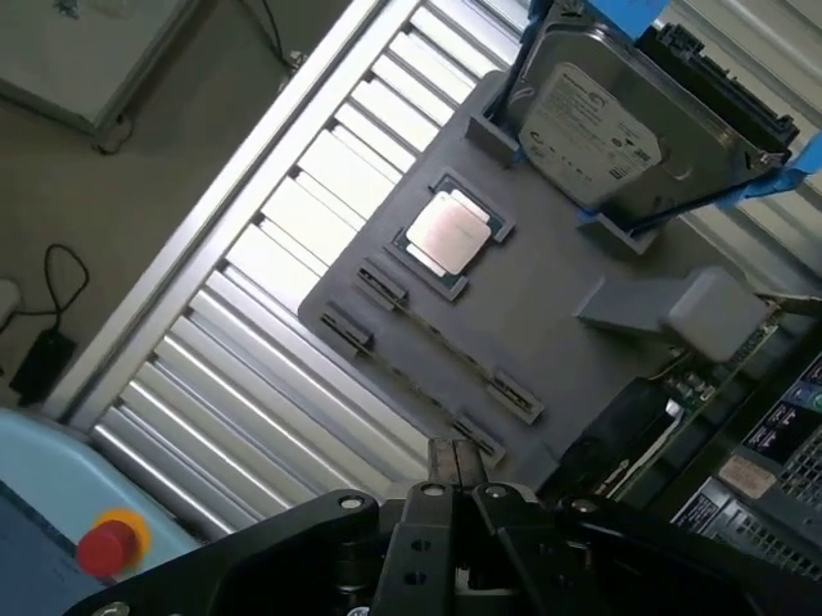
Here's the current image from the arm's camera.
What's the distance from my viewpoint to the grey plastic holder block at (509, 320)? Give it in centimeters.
Roughly 32.8 centimetres
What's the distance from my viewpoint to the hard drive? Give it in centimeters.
Roughly 20.6 centimetres
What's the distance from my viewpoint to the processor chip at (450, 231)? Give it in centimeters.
Roughly 31.4 centimetres
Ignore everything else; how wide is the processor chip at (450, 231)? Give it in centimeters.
Roughly 4.3 centimetres
